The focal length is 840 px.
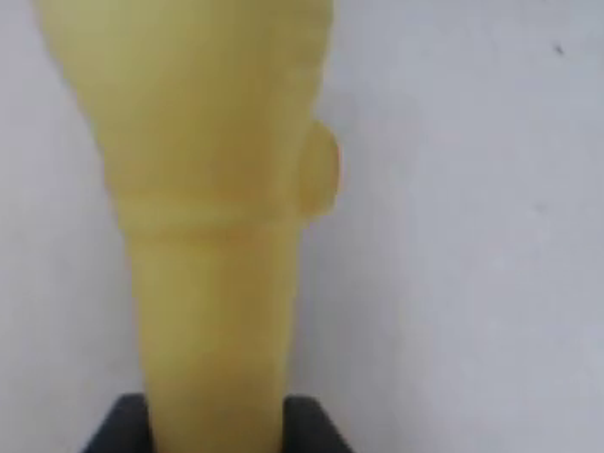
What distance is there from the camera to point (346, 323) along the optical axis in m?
0.22

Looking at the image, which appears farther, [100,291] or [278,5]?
[100,291]

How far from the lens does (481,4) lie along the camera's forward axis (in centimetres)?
21.6

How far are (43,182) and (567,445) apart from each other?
0.15 metres

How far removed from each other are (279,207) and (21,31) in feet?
0.54

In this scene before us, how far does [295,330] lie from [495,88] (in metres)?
0.08

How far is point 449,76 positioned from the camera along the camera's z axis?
217mm

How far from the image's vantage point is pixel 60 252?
0.23 meters

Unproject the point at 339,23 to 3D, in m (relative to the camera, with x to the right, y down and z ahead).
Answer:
(0.009, -0.053, 0.221)

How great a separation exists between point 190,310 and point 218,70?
27 millimetres

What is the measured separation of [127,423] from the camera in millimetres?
104

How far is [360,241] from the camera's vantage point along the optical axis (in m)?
0.22

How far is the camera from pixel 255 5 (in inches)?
3.47

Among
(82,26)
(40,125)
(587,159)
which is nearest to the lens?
(82,26)

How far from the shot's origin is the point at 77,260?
23.0cm

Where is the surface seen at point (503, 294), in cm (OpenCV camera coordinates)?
(4.9, 1.7, 21.5)

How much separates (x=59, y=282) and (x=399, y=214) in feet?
0.31

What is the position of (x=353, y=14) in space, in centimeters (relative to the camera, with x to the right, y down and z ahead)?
(1.3, -5.5, 22.0)

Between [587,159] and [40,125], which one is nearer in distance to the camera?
[587,159]

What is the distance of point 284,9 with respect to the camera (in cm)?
9.0

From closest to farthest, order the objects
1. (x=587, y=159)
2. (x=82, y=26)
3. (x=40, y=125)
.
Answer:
(x=82, y=26), (x=587, y=159), (x=40, y=125)

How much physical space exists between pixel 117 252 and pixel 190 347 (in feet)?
0.45

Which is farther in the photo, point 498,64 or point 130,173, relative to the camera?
point 498,64
